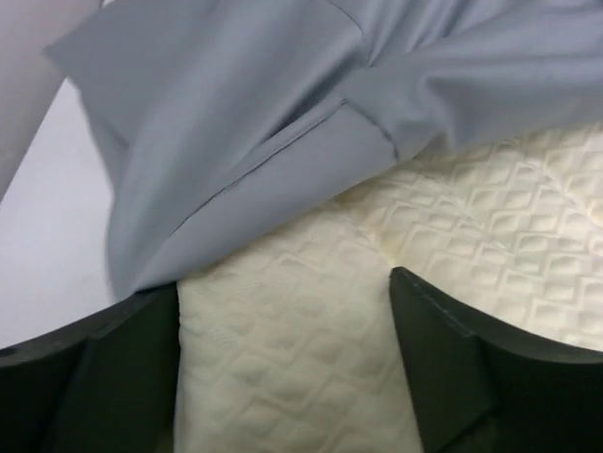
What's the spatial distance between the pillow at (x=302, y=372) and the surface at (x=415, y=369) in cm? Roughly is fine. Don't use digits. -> Three centimetres
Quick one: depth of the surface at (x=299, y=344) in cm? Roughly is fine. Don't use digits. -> Twelve centimetres
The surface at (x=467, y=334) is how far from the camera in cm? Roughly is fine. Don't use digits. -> Eight centimetres
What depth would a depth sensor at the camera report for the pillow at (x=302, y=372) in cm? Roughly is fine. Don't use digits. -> Eleven centimetres
